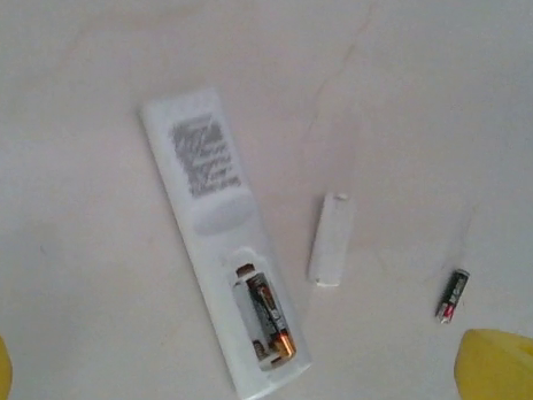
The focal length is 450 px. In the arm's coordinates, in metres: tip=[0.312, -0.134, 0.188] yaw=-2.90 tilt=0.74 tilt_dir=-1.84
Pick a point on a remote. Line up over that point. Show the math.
Remote: pixel (200, 198)
Spot straight below the gripper: (106, 301)
Error right in the picture ≈ 0.049 m
Error up in the picture ≈ 0.057 m
Picture right, in the arm's axes = (cos(yaw), sin(yaw)) = (cos(-2.90), sin(-2.90)) = (-0.971, -0.239)
Picture up, in the arm's axes = (-sin(yaw), cos(yaw)) = (0.239, -0.971)
Move = error right × picture right + error up × picture up = 0.049 × (-0.971, -0.239) + 0.057 × (0.239, -0.971) = (-0.034, -0.067) m
New position = tip + move = (0.312, -0.134) + (-0.034, -0.067) = (0.278, -0.201) m
Length of the move = √((-0.034)² + (-0.067)²) = 0.075 m
Lined up already (within 0.02 m)? 0.075 ≥ 0.02, so no
